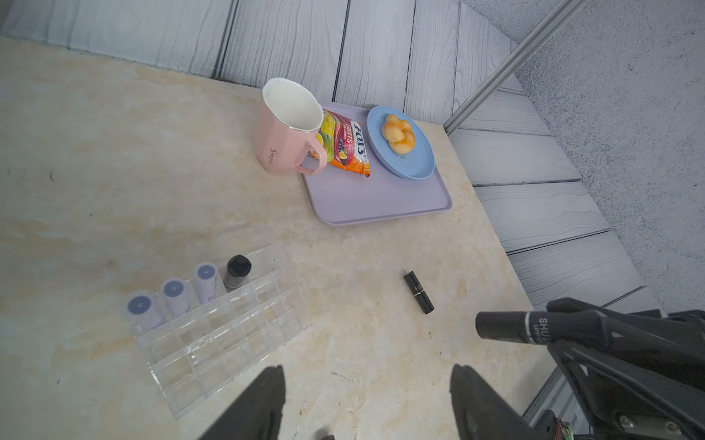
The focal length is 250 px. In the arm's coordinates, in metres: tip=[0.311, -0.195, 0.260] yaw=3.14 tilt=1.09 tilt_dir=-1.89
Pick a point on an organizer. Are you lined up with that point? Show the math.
Organizer: at (213, 354)
Where the gripper would land if it went straight down: (249, 382)
Offset right in the image ≈ -0.042 m
Offset up in the image ≈ 0.025 m
Image right, in the arm's axes = (cos(yaw), sin(yaw)) = (cos(3.14), sin(3.14)) = (-1.000, 0.002)
Image up, in the arm's axes = (-sin(yaw), cos(yaw)) = (-0.002, -1.000)
Move = offset right * image right + offset up * image up = -0.042 * (-1.000, 0.002) + 0.025 * (-0.002, -1.000) = (0.042, -0.025) m
Goal = tip + move = (0.311, -0.195) + (0.042, -0.025) = (0.353, -0.220) m
Distance to move = sqrt(0.042^2 + (-0.025)^2) = 0.049 m
Lined up (within 0.02 m)? 0.049 >= 0.02, so no
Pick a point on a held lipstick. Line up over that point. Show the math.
Held lipstick: at (507, 325)
Where the gripper would land if it went straight down: (249, 382)
Offset right in the image ≈ 0.111 m
Offset up in the image ≈ 0.028 m
Image right, in the arm's axes = (cos(yaw), sin(yaw)) = (cos(3.14), sin(3.14)) = (-1.000, 0.002)
Image up, in the arm's axes = (-sin(yaw), cos(yaw)) = (-0.002, -1.000)
Move = offset right * image right + offset up * image up = 0.111 * (-1.000, 0.002) + 0.028 * (-0.002, -1.000) = (-0.111, -0.028) m
Goal = tip + move = (0.311, -0.195) + (-0.111, -0.028) = (0.200, -0.223) m
Distance to move = sqrt((-0.111)^2 + (-0.028)^2) = 0.114 m
Lined up to begin with (within 0.02 m)? 0.114 >= 0.02, so no
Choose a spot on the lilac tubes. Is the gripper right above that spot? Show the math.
Lilac tubes: at (173, 295)
Where the gripper would land if it went straight down: (249, 382)
Offset right in the image ≈ -0.084 m
Offset up in the image ≈ 0.054 m
Image right, in the arm's axes = (cos(yaw), sin(yaw)) = (cos(3.14), sin(3.14)) = (-1.000, 0.002)
Image up, in the arm's axes = (-sin(yaw), cos(yaw)) = (-0.002, -1.000)
Move = offset right * image right + offset up * image up = -0.084 * (-1.000, 0.002) + 0.054 * (-0.002, -1.000) = (0.084, -0.054) m
Goal = tip + move = (0.311, -0.195) + (0.084, -0.054) = (0.395, -0.249) m
Distance to move = sqrt(0.084^2 + (-0.054)^2) = 0.100 m
Lined up (within 0.02 m)? 0.100 >= 0.02, so no
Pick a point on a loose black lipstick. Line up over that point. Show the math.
Loose black lipstick: at (418, 292)
Where the gripper would land if it went straight down: (249, 382)
Offset right in the image ≈ 0.256 m
Offset up in the image ≈ 0.133 m
Image right, in the arm's axes = (cos(yaw), sin(yaw)) = (cos(3.14), sin(3.14)) = (-1.000, 0.002)
Image up, in the arm's axes = (-sin(yaw), cos(yaw)) = (-0.002, -1.000)
Move = offset right * image right + offset up * image up = 0.256 * (-1.000, 0.002) + 0.133 * (-0.002, -1.000) = (-0.256, -0.132) m
Goal = tip + move = (0.311, -0.195) + (-0.256, -0.132) = (0.055, -0.327) m
Distance to move = sqrt((-0.256)^2 + (-0.132)^2) = 0.288 m
Lined up to begin with (within 0.02 m)? 0.288 >= 0.02, so no
